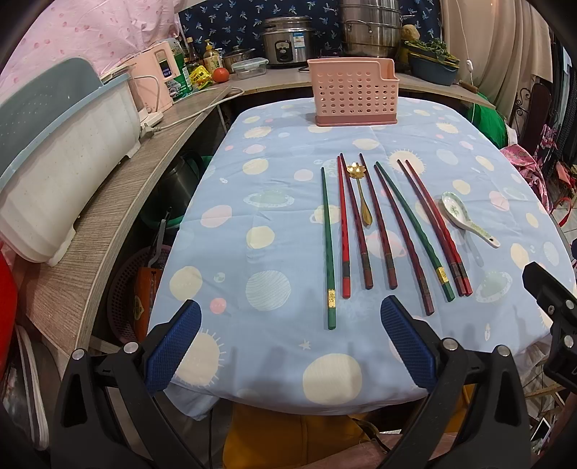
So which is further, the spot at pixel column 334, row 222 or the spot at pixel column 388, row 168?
spot at pixel column 388, row 168
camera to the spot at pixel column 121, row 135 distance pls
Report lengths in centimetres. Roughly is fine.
31
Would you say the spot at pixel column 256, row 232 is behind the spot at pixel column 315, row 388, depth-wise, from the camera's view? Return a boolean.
true
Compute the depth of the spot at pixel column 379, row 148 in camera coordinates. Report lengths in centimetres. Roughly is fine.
35
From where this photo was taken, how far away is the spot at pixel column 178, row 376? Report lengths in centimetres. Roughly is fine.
17
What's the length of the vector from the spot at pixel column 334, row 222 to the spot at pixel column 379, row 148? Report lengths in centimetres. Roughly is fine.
19
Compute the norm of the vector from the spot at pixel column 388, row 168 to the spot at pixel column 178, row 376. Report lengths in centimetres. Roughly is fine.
40
